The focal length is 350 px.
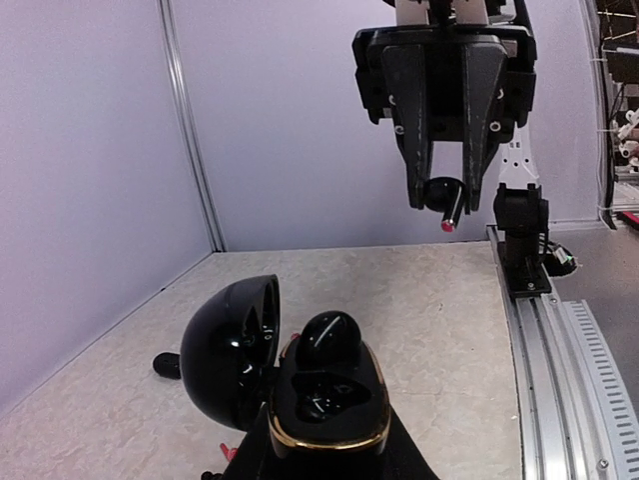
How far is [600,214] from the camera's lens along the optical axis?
623 mm

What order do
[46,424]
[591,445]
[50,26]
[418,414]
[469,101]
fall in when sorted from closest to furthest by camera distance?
[469,101], [591,445], [418,414], [46,424], [50,26]

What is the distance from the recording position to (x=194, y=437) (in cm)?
34.1

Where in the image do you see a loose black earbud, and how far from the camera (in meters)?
(165,366), 0.452 meters

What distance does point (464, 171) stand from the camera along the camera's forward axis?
134mm

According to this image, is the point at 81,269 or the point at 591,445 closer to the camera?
the point at 591,445

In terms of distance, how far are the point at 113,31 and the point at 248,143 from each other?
0.463 m

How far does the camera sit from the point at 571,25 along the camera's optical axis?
0.511 meters

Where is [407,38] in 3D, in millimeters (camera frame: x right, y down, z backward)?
(44, -103, -156)

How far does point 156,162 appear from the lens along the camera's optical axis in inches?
31.73

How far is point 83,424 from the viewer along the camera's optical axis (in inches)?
14.23

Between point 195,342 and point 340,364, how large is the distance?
3.5cm

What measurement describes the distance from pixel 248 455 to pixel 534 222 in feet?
1.804

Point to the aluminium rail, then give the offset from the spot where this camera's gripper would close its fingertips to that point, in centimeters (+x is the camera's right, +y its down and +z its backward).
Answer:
(559, 350), offset (28.5, 8.1, -24.8)

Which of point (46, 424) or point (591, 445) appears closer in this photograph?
point (591, 445)

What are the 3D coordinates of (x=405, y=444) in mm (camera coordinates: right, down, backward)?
(19, 46, -69)

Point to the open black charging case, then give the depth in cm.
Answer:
(329, 400), 6.5 cm

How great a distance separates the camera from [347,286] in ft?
2.052

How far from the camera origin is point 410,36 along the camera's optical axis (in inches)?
6.17

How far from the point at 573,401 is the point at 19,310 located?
0.820 meters
